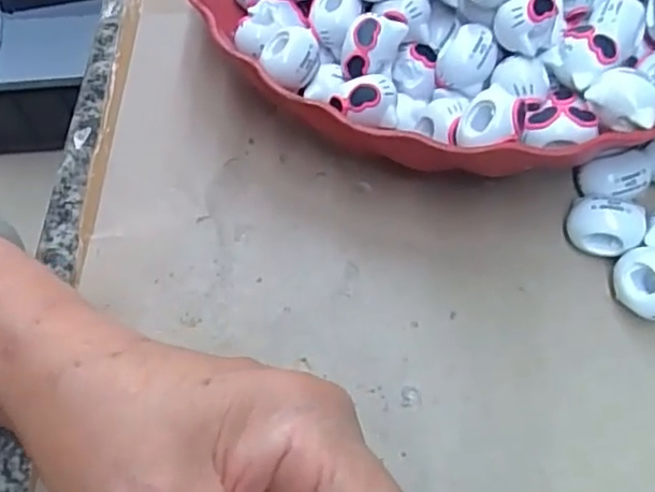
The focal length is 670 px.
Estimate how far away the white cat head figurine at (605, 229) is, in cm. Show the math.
Edge pixels: (564, 228), (646, 228)
Physical size ≈ 3.0 cm
Size in pixels = 646 − 564 = 82 px
Depth = focal length × physical size ÷ size in pixels = 670 × 3.0 ÷ 82 = 24.5 cm
